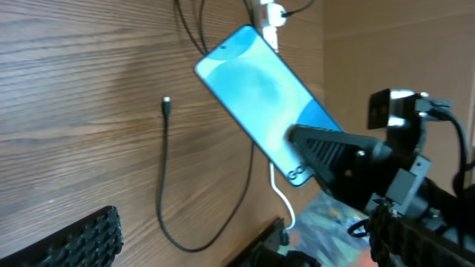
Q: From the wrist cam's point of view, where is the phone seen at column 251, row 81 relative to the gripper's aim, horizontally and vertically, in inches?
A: Right by 0.5 inches, up by 0.5 inches
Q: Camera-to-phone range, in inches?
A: 9.6 inches
